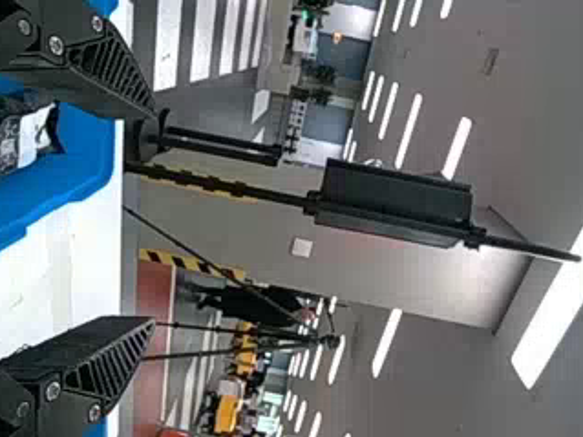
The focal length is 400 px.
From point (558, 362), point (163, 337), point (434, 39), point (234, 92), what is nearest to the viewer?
point (558, 362)

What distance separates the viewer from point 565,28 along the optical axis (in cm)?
290.1

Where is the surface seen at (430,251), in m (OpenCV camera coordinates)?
(0.951, 0.225, 2.698)

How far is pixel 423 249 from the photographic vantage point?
2695mm

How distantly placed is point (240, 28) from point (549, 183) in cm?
362.6

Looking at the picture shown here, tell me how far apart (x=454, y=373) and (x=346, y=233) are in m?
1.74

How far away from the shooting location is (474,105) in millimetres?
4224

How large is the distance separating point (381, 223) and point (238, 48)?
3664 millimetres

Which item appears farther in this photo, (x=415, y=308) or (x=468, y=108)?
(x=468, y=108)

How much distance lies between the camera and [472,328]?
3242 millimetres

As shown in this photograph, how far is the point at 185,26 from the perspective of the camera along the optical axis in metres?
2.88

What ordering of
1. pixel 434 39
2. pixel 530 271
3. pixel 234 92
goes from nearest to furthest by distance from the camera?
pixel 530 271 < pixel 234 92 < pixel 434 39

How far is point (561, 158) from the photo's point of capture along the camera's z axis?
2600 mm

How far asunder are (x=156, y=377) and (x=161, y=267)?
1.47 m

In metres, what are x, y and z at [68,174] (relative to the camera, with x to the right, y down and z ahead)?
(-0.253, -0.050, 0.449)

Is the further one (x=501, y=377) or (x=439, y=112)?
(x=439, y=112)

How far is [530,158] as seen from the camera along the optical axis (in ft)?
9.73

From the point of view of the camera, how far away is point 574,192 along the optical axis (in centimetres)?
240.4

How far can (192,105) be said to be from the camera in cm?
346.9

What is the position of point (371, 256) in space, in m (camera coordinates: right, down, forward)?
(0.560, 0.268, 2.756)

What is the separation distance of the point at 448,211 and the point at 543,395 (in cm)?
133.1

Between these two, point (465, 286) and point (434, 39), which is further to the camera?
point (434, 39)

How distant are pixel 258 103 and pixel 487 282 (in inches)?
215.65
